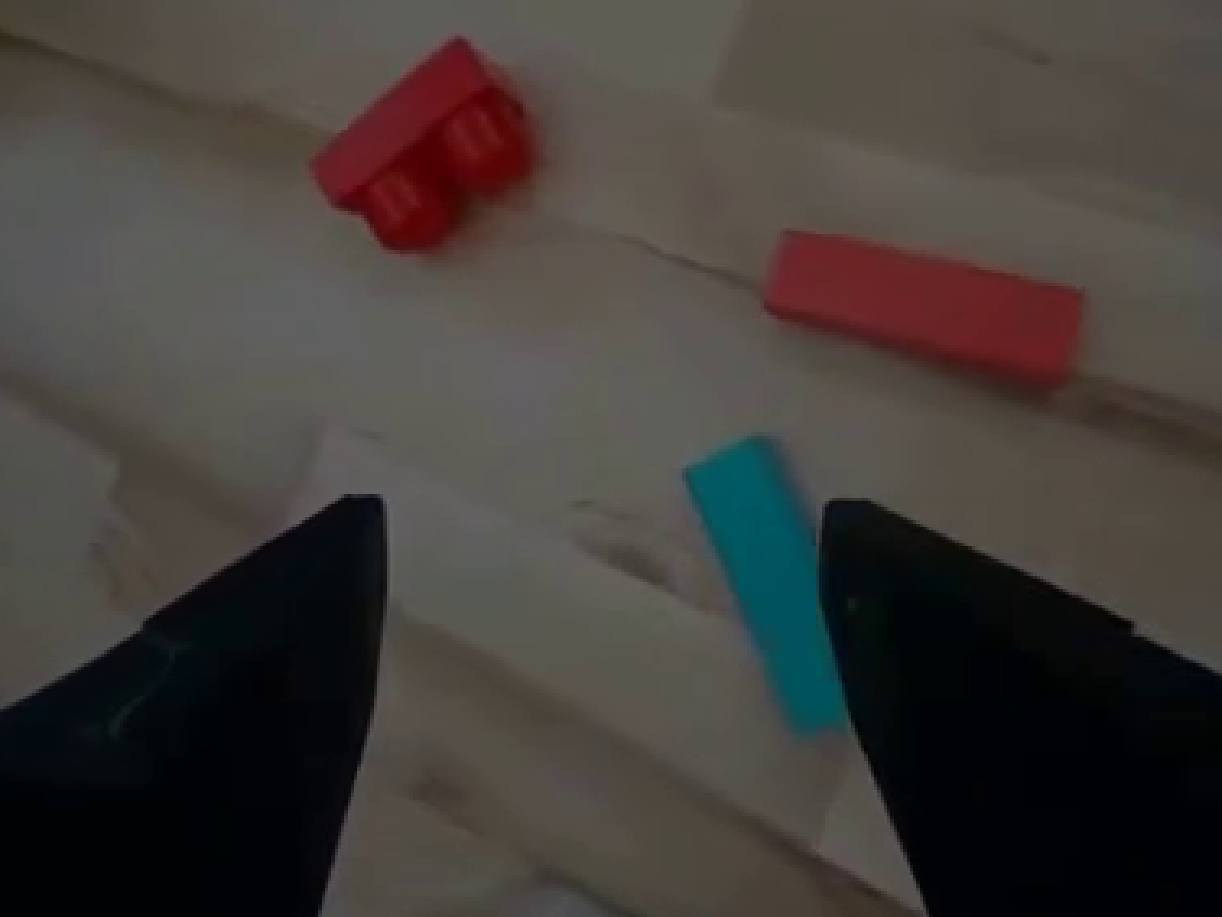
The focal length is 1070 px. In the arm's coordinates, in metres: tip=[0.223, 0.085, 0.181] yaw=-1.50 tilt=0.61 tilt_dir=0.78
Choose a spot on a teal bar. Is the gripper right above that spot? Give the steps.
Teal bar: pixel (768, 577)
Spot straight below the gripper: (855, 484)
Offset right in the image ~ -0.021 m
Offset up in the image ~ -0.024 m
Image right, in the arm's axes = (cos(yaw), sin(yaw)) = (cos(-1.50), sin(-1.50)) = (0.071, -0.997)
Image up, in the arm's axes = (-sin(yaw), cos(yaw)) = (0.997, 0.071)
Move = offset right * image right + offset up * image up = -0.021 * (0.071, -0.997) + (-0.024) * (0.997, 0.071) = (-0.025, 0.019) m
Goal = tip + move = (0.223, 0.085) + (-0.025, 0.019) = (0.198, 0.104) m
Length of the move = sqrt((-0.025)**2 + 0.019**2) = 0.031 m
Lined up (within 0.02 m)? 0.031 >= 0.02, so no
